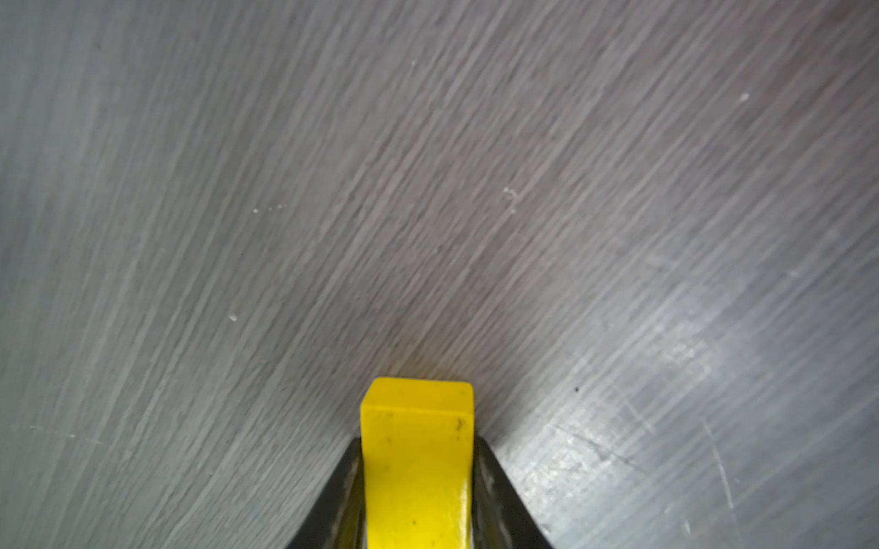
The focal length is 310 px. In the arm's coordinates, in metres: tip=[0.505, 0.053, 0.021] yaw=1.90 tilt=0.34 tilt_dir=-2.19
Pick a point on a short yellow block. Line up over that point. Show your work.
Short yellow block: at (416, 416)
Going straight down, the gripper lands at: (428, 451)
Offset right in the picture ≈ -0.001 m
Offset up in the picture ≈ 0.018 m
Picture right, in the arm's axes = (cos(yaw), sin(yaw)) = (cos(1.90), sin(1.90)) = (-0.323, 0.946)
Picture up, in the arm's axes = (-sin(yaw), cos(yaw)) = (-0.946, -0.323)
Move = offset right · picture right + offset up · picture up = -0.001 · (-0.323, 0.946) + 0.018 · (-0.946, -0.323) = (-0.017, -0.007) m
New position = tip + move = (0.505, 0.053) + (-0.017, -0.007) = (0.488, 0.046) m
Length of the move = √((-0.017)² + (-0.007)²) = 0.018 m
Lined up before moving (within 0.02 m)? 0.018 < 0.02, so yes
